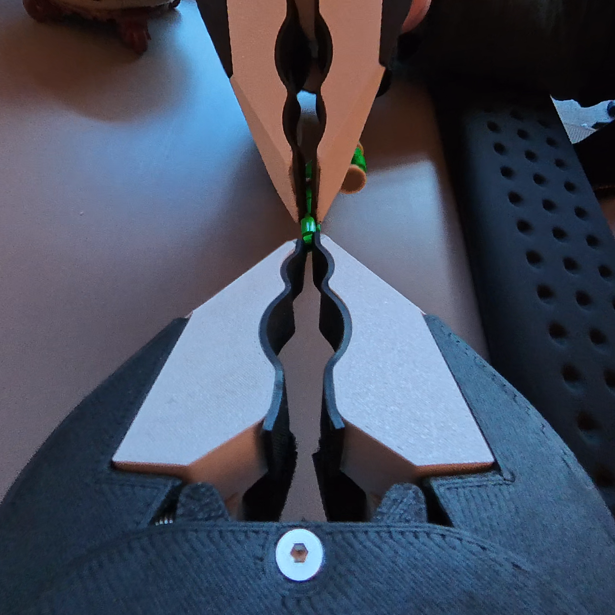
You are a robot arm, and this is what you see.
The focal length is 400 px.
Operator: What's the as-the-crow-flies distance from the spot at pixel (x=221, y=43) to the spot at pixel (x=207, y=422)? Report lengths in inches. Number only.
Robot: 5.9
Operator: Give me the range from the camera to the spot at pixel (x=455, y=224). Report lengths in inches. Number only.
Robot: 9.5
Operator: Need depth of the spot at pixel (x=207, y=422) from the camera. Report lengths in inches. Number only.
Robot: 2.9
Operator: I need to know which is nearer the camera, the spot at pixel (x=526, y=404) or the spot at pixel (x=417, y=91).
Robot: spot at pixel (x=526, y=404)
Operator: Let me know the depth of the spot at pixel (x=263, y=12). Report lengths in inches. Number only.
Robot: 5.8
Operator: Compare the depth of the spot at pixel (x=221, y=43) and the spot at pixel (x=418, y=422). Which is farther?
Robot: spot at pixel (x=221, y=43)
